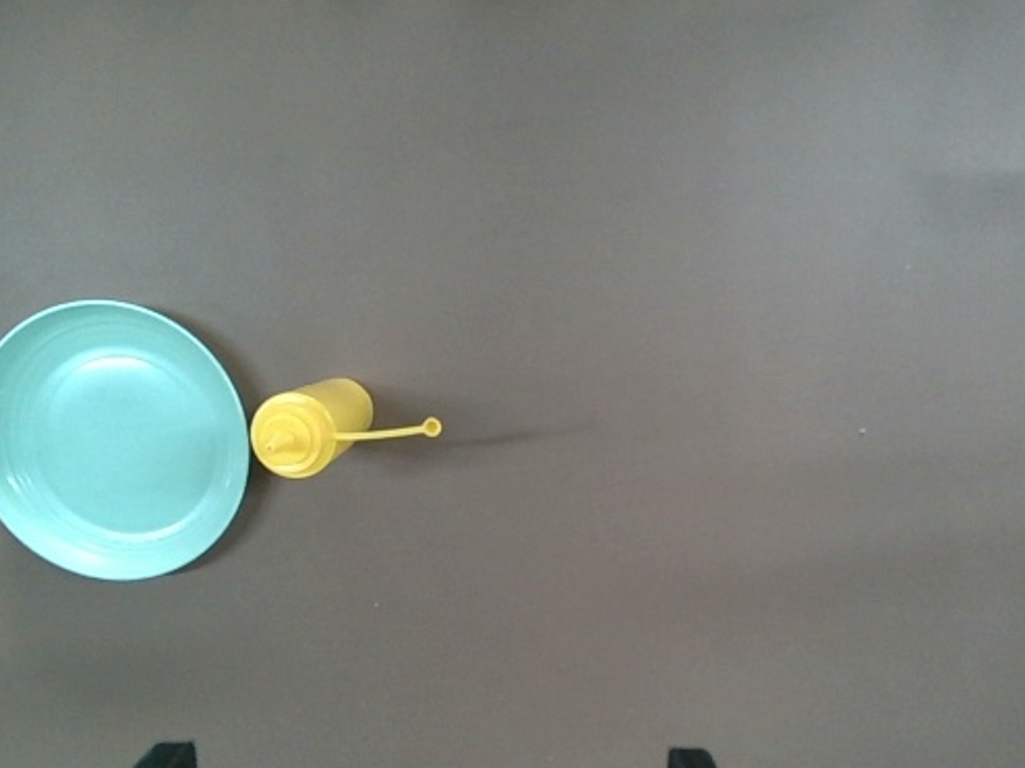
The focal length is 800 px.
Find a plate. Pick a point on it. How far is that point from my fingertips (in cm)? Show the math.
Where the fingertips would meet: pixel (438, 764), depth ≈ 16.4 cm
Plate: pixel (106, 427), depth ≈ 57.8 cm
Ahead = object depth − fingertip depth = 57.8 − 16.4 = 41.4 cm
Right of the fingertips ≈ -26.8 cm
Down from the fingertips ≈ -9.3 cm
Distance = √(ahead² + right² + down²) = √(41.4² + (-26.8)² + (-9.3)²) = 50.2 cm
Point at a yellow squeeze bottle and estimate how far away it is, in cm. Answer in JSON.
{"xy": [305, 427], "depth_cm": 43.0}
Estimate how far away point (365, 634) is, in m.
0.610
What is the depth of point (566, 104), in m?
0.539
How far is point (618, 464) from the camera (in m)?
0.584
